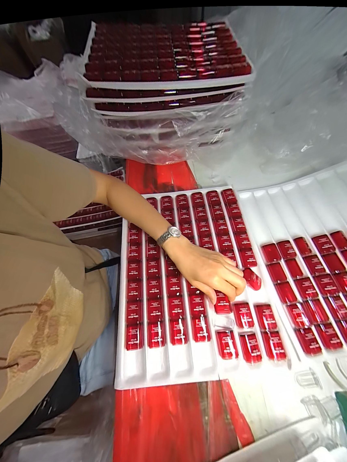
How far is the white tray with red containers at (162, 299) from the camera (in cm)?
33.5
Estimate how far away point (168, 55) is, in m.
0.355
